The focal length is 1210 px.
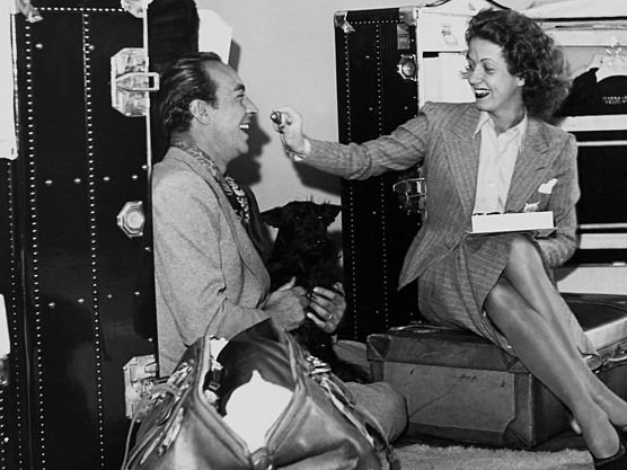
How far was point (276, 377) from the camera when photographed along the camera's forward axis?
2334mm

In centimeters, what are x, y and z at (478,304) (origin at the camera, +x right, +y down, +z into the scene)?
(47, 20, 341)

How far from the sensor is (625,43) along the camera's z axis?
457cm

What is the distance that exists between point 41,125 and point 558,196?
5.17 feet

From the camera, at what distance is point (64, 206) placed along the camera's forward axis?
297cm

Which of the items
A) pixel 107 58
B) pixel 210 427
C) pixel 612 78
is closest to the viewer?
pixel 210 427

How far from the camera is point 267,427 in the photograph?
230 cm

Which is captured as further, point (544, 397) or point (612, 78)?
point (612, 78)

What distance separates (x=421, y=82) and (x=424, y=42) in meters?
0.13

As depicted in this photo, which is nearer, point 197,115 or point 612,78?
point 197,115

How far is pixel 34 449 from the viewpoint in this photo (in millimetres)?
2947

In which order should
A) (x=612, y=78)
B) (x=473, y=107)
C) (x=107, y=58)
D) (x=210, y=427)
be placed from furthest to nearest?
1. (x=612, y=78)
2. (x=473, y=107)
3. (x=107, y=58)
4. (x=210, y=427)

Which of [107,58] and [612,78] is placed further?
[612,78]

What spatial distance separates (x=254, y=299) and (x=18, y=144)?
730 millimetres

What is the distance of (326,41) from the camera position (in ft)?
17.0

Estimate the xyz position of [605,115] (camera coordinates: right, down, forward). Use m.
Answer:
(1.11, -0.46, 4.56)

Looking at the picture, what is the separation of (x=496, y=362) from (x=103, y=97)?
1.31 meters

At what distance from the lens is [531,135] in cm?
365

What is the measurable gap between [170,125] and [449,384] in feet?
3.57

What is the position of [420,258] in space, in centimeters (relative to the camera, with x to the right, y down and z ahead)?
(32, 7, 364)

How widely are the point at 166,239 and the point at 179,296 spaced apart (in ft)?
0.50

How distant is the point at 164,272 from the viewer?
313cm

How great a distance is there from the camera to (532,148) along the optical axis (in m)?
3.61
